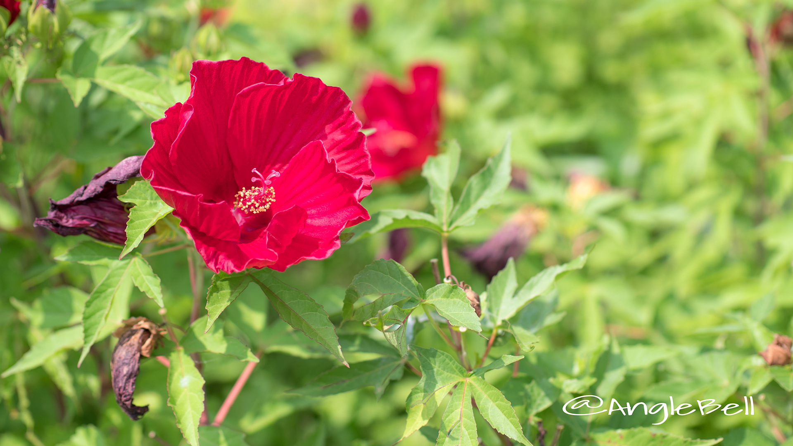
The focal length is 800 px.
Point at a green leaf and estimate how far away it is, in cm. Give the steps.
Position in the image: (356, 378)
Edge pixels: (290, 391), (404, 366)
Size in pixels = sqrt((404 - 290)^2 + (391 - 366)^2) = 117 px
True size: about 7.7 cm
Distance from the camera = focal length * true size / size in pixels = 800 * 7.7 / 117 = 52.6 cm
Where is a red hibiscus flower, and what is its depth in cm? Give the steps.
Position in the image: (259, 165)
Edge pixels: (159, 119), (367, 217)
Size in pixels = sqrt((367 - 159)^2 + (217 - 119)^2) = 230 px
True size: about 13.9 cm
Distance from the camera = focal length * true size / size in pixels = 800 * 13.9 / 230 = 48.3 cm
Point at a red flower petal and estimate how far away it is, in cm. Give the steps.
Position in the image: (295, 127)
Edge pixels: (228, 122), (362, 133)
Size in pixels = sqrt((362 - 228)^2 + (133 - 122)^2) = 134 px
True size: about 8.2 cm
Distance from the camera = focal length * true size / size in pixels = 800 * 8.2 / 134 = 49.0 cm
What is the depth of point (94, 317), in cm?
49.4
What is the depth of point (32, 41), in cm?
57.9
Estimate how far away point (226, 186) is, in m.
0.517
